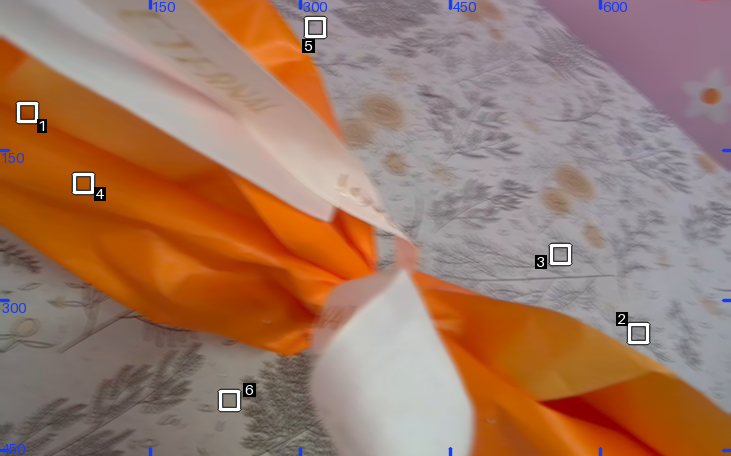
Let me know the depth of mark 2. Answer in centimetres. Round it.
32 centimeters.
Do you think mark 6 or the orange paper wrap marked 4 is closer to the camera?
The orange paper wrap marked 4.
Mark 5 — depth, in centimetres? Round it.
40 centimeters.
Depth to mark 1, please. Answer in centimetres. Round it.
17 centimeters.
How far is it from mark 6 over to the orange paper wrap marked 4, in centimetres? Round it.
11 centimeters.
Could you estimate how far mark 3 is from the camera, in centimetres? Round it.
34 centimeters.
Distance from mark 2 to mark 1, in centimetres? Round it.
37 centimeters.
